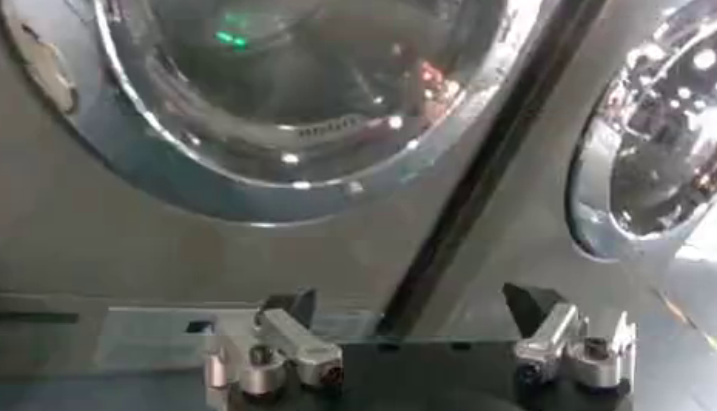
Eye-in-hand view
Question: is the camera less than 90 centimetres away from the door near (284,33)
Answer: yes

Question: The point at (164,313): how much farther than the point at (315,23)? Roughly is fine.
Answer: about 12 centimetres

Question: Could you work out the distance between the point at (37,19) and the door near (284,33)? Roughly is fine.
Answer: about 23 centimetres

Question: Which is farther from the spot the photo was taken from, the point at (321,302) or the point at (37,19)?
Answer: the point at (321,302)

